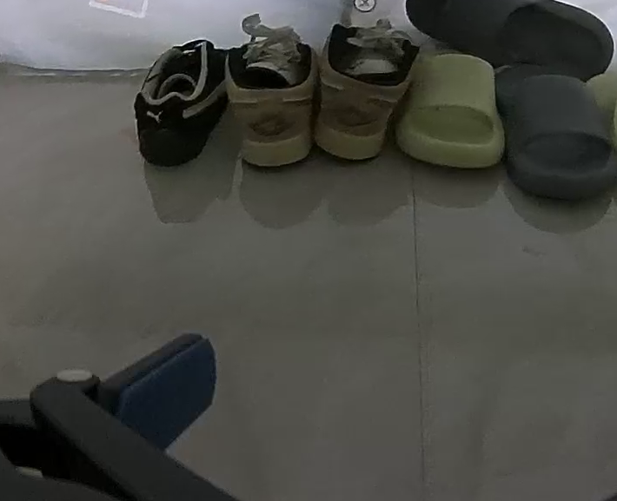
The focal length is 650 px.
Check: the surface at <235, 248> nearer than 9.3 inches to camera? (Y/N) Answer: N
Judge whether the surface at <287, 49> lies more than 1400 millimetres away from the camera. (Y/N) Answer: N
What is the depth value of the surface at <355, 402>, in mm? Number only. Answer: 429
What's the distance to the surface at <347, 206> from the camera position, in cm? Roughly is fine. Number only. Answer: 60
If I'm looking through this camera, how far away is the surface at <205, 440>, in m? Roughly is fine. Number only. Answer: 0.41
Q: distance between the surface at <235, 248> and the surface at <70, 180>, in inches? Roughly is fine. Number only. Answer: 9
